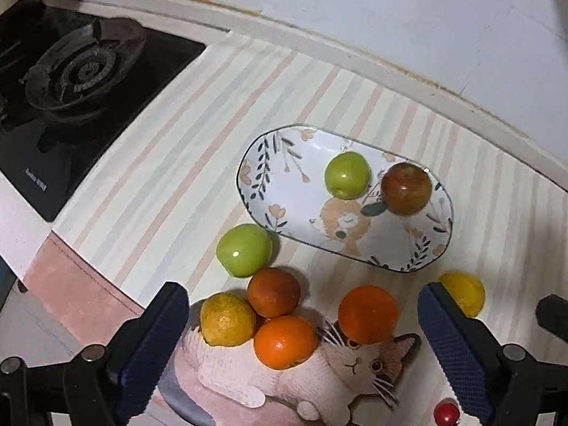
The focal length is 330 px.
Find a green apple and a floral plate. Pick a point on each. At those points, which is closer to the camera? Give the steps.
Green apple: pixel (244, 249), depth ≈ 32.5 cm
Floral plate: pixel (286, 196), depth ≈ 40.2 cm
Compare the depths: 32.5 < 40.2
Answer: green apple
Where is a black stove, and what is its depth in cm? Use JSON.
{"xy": [47, 100], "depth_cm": 41.0}
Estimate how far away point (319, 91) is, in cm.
49.8
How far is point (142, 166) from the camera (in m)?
0.410
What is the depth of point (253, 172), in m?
0.402
